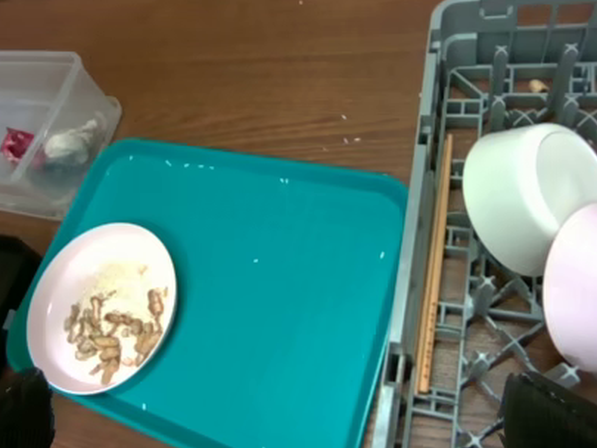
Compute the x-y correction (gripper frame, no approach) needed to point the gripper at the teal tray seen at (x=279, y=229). left: 0.1 cm, down: 14.7 cm
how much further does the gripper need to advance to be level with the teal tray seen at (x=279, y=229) around 38.4 cm
